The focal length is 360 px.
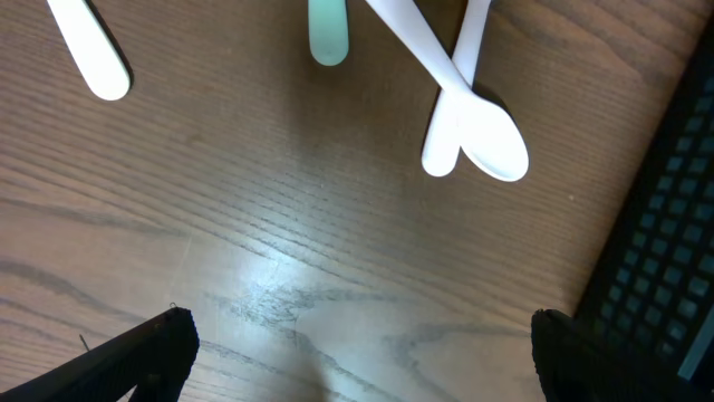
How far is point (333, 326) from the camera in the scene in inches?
9.60

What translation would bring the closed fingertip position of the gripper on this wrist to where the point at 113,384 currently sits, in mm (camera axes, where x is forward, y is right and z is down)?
(-30, -44, 0)

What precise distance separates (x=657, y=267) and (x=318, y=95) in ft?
0.72

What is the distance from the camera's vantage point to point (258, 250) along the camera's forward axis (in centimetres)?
23.1

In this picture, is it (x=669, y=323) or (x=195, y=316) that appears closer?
(x=669, y=323)

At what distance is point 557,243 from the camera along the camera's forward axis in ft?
0.80

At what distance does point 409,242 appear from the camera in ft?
0.78

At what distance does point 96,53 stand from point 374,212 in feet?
0.60

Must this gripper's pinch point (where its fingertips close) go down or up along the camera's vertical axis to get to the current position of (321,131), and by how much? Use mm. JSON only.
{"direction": "up", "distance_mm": 76}

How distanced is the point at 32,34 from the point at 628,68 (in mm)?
351

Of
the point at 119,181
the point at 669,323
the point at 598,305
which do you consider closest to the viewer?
the point at 669,323

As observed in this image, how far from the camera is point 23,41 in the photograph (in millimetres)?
199

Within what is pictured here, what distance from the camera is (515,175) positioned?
220mm

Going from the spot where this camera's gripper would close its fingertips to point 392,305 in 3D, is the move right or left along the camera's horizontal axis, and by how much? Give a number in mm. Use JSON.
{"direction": "right", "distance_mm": 23}

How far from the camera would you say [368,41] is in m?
0.21

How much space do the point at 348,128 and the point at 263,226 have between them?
0.08 metres

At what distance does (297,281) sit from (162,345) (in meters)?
0.16

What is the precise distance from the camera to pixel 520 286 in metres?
0.25

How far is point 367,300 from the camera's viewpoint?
9.52 inches

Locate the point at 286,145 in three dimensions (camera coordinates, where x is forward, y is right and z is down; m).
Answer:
(0.219, -0.044, -0.034)

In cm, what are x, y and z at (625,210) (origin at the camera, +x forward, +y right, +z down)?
(24.2, 18.0, 0.6)

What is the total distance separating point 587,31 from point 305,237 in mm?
215

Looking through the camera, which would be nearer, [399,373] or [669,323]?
[669,323]

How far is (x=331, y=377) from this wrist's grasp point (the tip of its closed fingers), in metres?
0.18

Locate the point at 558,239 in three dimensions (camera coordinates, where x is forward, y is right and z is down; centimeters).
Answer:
(24.3, 13.5, 2.6)

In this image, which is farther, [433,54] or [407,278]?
[407,278]

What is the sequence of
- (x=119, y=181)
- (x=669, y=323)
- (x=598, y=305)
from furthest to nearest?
(x=598, y=305) → (x=119, y=181) → (x=669, y=323)
